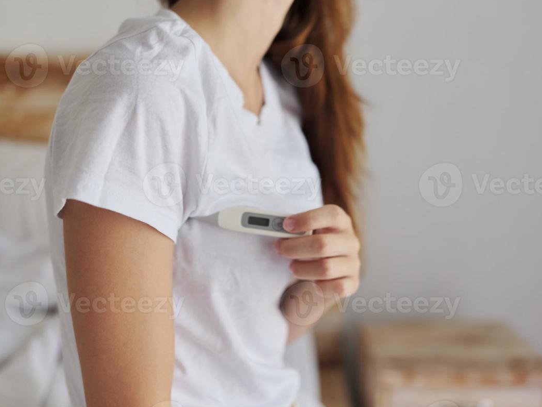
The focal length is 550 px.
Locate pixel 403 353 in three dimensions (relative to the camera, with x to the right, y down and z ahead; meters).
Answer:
(0.36, 0.41, 1.50)

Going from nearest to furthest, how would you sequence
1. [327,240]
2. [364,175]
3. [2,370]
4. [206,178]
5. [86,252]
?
[86,252]
[206,178]
[327,240]
[2,370]
[364,175]

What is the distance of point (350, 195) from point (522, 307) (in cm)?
112

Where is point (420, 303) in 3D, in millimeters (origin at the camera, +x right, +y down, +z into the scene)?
(508, 339, 1852)

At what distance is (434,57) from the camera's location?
1.69 m

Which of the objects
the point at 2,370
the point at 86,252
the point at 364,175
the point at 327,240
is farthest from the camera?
the point at 364,175

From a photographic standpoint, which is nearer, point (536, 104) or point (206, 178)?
point (206, 178)

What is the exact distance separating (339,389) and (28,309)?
3.10ft

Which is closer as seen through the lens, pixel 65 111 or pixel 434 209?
pixel 65 111

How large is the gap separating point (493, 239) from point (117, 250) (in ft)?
5.10

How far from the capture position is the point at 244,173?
63 centimetres

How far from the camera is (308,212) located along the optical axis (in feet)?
2.17

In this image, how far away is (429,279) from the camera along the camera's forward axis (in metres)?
1.82

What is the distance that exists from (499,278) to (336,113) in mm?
1133

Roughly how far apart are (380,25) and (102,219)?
1.41 m

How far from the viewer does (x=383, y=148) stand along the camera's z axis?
1.77 meters

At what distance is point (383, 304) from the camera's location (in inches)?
73.7

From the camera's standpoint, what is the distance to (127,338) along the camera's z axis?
1.66ft

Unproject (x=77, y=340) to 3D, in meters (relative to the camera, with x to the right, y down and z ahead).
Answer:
(-0.18, 0.13, 0.52)

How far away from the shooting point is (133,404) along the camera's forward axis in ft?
1.66

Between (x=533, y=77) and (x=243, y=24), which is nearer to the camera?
(x=243, y=24)

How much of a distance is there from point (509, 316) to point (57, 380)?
4.68 feet

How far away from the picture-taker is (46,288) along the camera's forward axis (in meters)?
1.29
